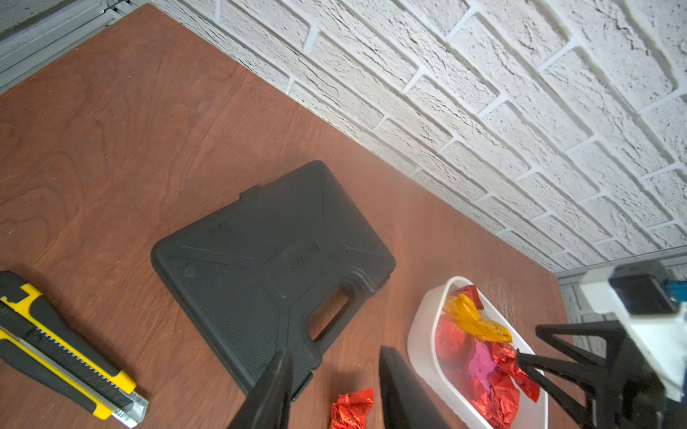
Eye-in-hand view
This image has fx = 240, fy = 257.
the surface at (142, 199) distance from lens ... 28.5 cm
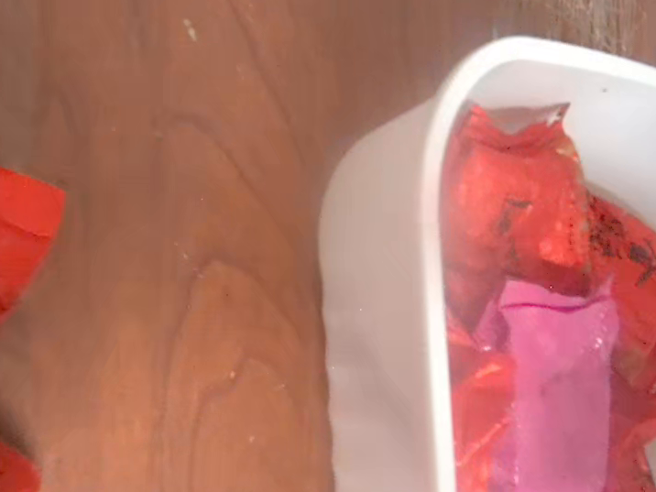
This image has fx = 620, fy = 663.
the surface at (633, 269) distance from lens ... 23.9 cm
